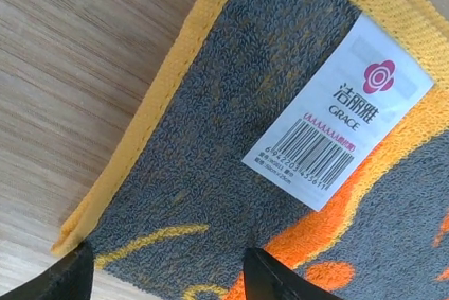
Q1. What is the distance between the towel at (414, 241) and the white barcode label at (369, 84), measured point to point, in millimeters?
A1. Best guess: 74 millimeters.

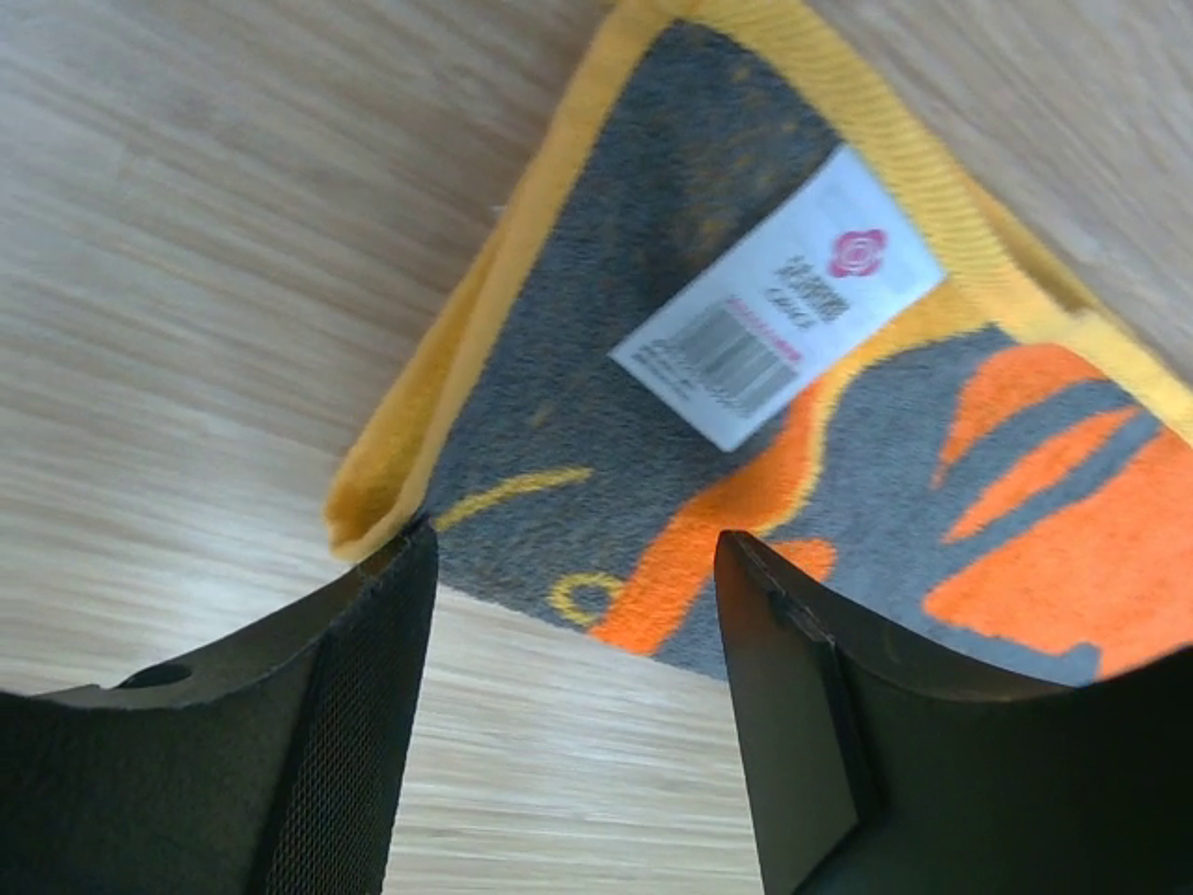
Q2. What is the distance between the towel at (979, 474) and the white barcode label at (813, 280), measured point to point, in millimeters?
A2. Best guess: 79 millimeters.

